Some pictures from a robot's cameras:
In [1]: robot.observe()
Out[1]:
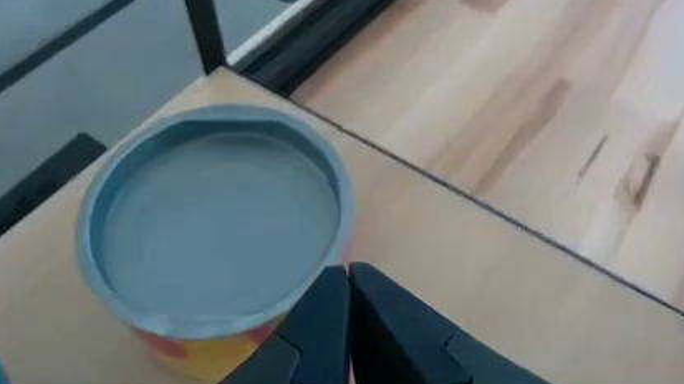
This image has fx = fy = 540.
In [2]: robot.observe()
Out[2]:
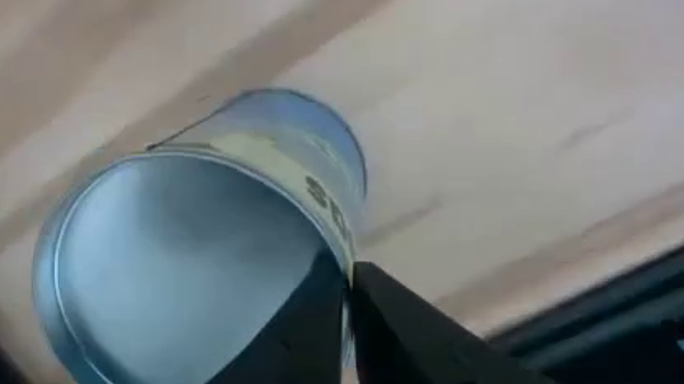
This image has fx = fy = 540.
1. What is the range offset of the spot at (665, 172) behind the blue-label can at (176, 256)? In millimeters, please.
~77 millimeters.
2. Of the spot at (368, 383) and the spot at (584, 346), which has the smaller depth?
The spot at (368, 383).
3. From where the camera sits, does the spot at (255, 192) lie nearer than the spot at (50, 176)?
Yes.
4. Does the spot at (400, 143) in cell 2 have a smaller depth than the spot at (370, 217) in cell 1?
No.
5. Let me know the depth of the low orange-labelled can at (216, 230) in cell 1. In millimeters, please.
~129 millimeters.
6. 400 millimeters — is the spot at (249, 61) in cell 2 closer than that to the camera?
Yes.
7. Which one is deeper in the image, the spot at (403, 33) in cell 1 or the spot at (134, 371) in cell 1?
The spot at (403, 33) in cell 1.
